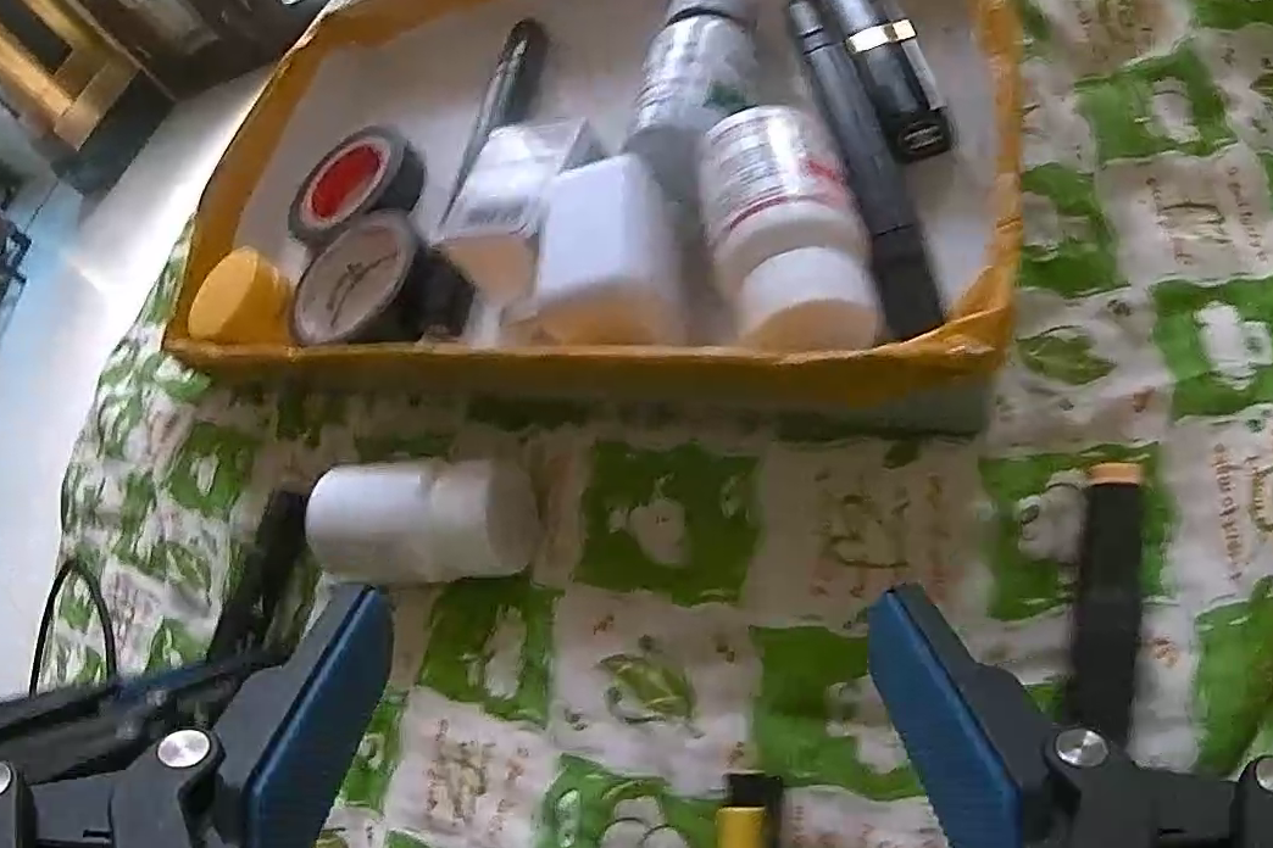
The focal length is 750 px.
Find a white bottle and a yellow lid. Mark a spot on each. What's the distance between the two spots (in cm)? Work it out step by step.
White bottle: at (785, 228), depth ≈ 15.4 cm
Yellow lid: at (243, 294), depth ≈ 24.5 cm
Difference in the image plane ≈ 17.3 cm
Depth difference = 24.5 - 15.4 = 9.1 cm
Distance = √(difference in the image plane² + depth difference²) = √(17.3² + 9.1²) = 19.5 cm
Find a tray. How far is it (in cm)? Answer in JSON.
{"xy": [405, 57], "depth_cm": 32.3}
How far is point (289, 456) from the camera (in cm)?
24.5
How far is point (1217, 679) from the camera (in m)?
0.10
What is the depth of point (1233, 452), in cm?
12.1
